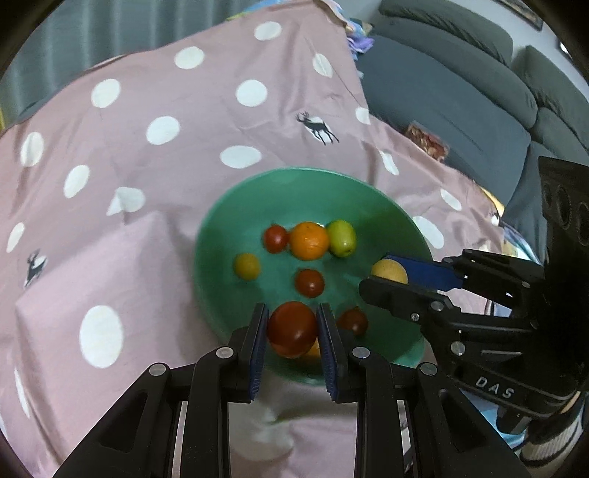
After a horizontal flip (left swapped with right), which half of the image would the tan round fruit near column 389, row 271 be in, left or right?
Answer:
left
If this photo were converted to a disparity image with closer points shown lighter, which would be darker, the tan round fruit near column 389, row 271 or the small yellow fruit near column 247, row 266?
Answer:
the small yellow fruit
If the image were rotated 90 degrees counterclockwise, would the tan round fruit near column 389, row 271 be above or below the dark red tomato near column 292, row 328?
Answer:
above
